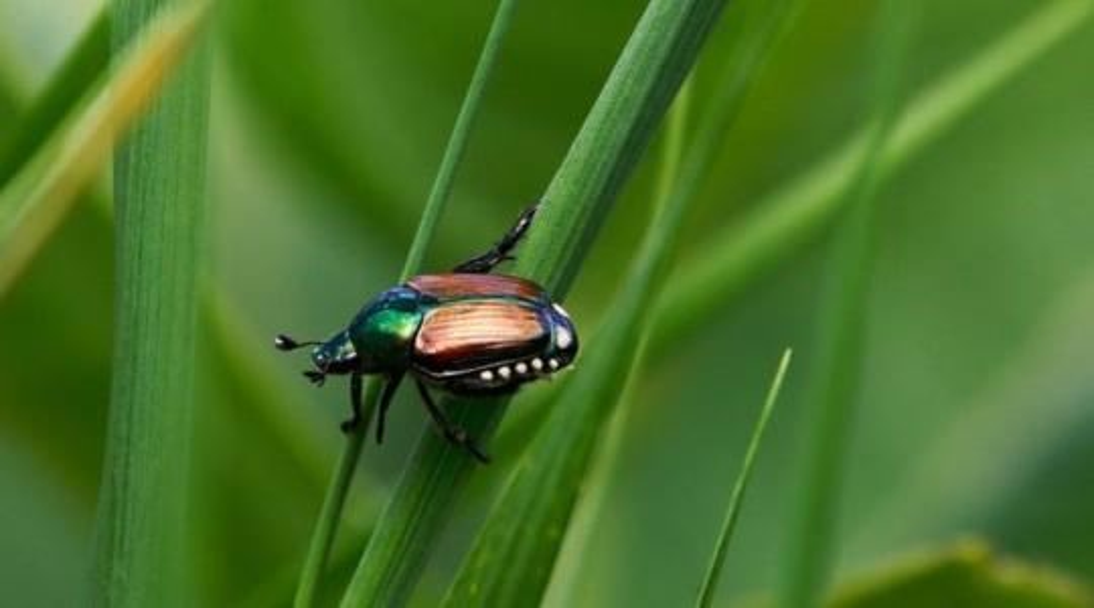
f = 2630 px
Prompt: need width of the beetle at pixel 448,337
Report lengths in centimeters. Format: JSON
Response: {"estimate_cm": 0.8}

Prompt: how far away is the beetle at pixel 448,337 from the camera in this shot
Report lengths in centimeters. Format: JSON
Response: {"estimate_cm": 10.9}

